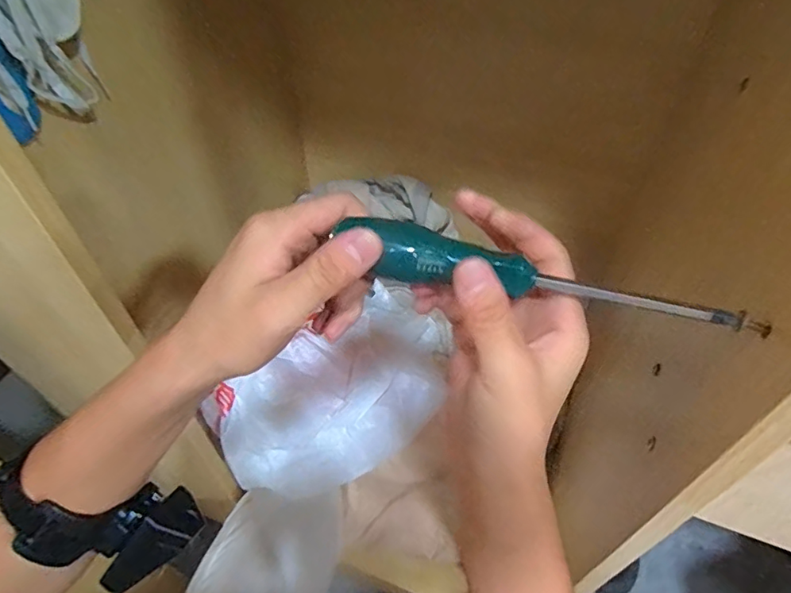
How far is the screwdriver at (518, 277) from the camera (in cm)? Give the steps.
Edges: (330, 235), (760, 324)
Real size across the view ≈ 21.1 cm
Apparent size = √((760 − 330)² + (324 − 235)²) = 439 px
Focal length ≈ 520 px
Distance = focal length × real size ÷ apparent size = 520 × 21.1 ÷ 439 = 25.0 cm
